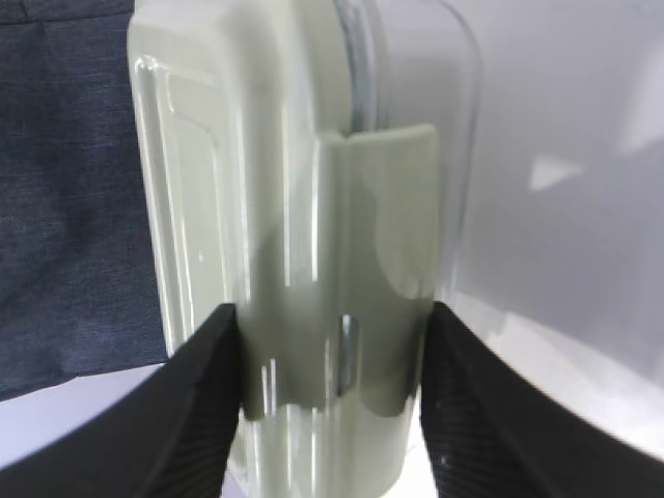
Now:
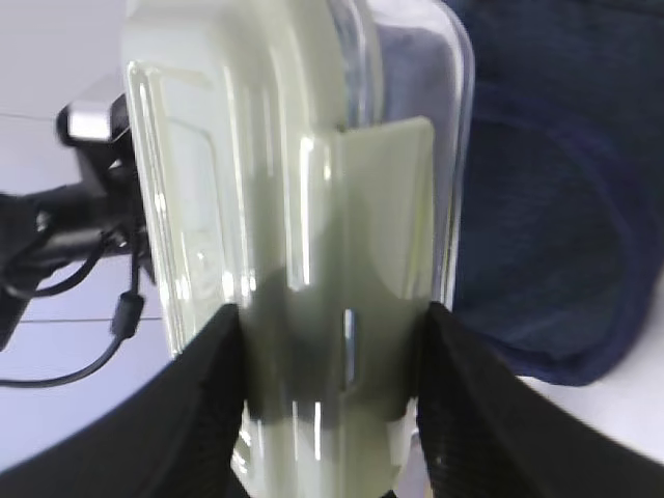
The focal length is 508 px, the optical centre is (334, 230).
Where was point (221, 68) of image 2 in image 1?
moved
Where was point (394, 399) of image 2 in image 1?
moved
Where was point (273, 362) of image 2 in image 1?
moved
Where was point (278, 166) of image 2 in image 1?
moved
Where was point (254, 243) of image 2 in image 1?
moved
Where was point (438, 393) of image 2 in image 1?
on the gripper
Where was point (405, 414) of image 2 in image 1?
moved
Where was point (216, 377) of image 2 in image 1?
on the gripper
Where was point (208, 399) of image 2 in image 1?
on the gripper
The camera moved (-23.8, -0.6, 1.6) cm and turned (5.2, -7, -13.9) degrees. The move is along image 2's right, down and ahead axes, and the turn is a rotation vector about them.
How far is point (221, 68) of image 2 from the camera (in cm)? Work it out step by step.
Match in image 1: it moved, so can't triangulate
Estimated depth ~ 8.9 cm
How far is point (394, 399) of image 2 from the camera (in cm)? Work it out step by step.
Match in image 1: it moved, so can't triangulate
Estimated depth ~ 11.0 cm
